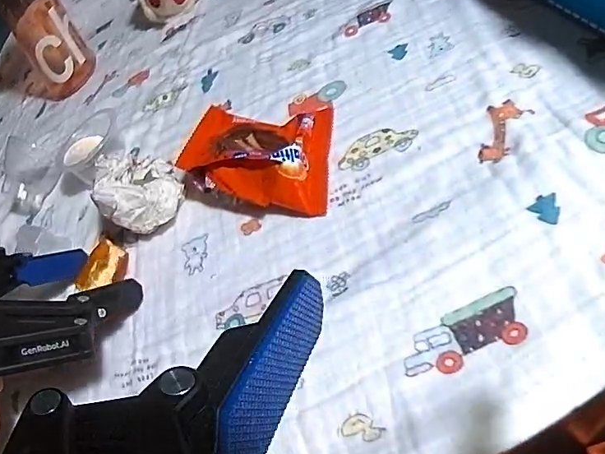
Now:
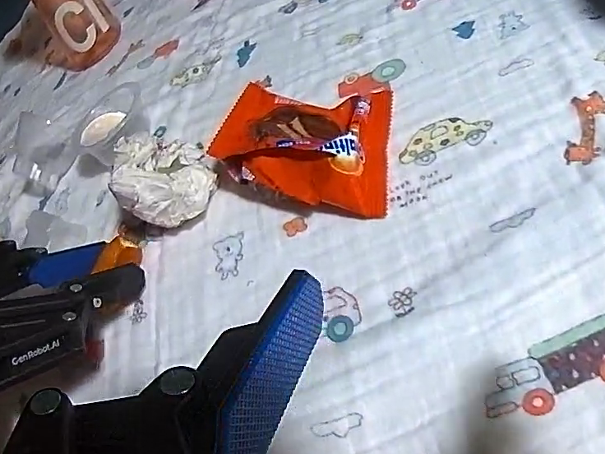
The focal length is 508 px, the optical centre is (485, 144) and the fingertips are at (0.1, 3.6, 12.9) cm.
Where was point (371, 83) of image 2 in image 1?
[317, 102]
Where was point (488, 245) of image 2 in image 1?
[409, 233]
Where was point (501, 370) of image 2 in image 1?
[418, 336]
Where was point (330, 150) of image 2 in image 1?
[277, 158]
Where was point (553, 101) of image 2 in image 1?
[471, 110]
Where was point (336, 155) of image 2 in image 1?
[282, 162]
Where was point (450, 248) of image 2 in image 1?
[378, 238]
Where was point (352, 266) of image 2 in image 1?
[297, 257]
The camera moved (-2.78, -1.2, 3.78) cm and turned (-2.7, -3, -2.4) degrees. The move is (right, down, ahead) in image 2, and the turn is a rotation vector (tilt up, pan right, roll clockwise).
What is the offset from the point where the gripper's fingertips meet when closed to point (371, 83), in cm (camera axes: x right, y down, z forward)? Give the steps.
Same point in image 1: (317, 102)
Lens distortion: too large to triangulate
Depth ≈ 30.9 cm
Right of the camera ≈ -7.1 cm
Down from the camera ≈ -3.8 cm
From the fingertips = (right, down, depth) - fingertips = (-7.1, -3.8, 30.9) - (0.1, 3.6, 12.9) = (-7.2, -7.4, 18.0) cm
Between the fingers? no
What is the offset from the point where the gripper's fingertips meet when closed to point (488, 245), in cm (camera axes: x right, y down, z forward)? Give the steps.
Same point in image 1: (409, 233)
Lens distortion: small
Corrected for the turn = (409, 233) rotated by (2.7, 3, 2.4) degrees = (433, 205)
Disparity in x = 433 - 488 = -55 px
Pixels from centre = 433 - 485 = -52 px
Depth = (focal length × move right - pixels from centre × move ahead) / disparity = (508 × (-2.78) - (-52) × 3.78) / (-55) = (-1412.24 - (-196.56)) / (-55) = -1215.68 / (-55) = 22.1 cm
Right of the camera = (x - centre x) × depth / focal length = (488 - 485) × 22.1 / 508 = 0.1 cm
Down from the camera = (y - centre y) × depth / focal length = (245 - 144) × 22.1 / 508 = 4.4 cm
From the fingertips = (right, down, depth) - fingertips = (0.1, 4.4, 22.1) - (0.1, 3.6, 12.9) = (0.0, 0.8, 9.2) cm
Between the fingers? no
